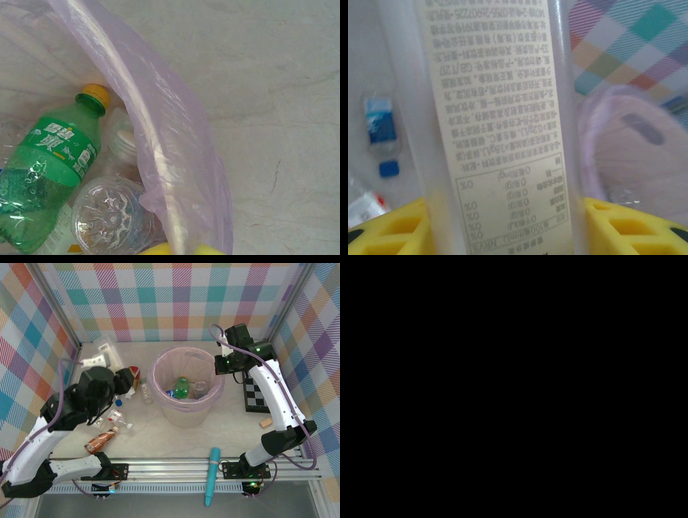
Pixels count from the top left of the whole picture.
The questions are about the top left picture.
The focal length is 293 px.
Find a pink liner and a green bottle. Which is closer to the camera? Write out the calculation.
Pink liner: pixel (165, 157), depth ≈ 8.2 cm
Green bottle: pixel (38, 174), depth ≈ 20.9 cm
Compare the depths: 8.2 < 20.9
Closer: pink liner
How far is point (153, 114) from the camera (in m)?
0.084
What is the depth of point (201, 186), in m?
0.090
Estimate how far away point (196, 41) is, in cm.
39.3
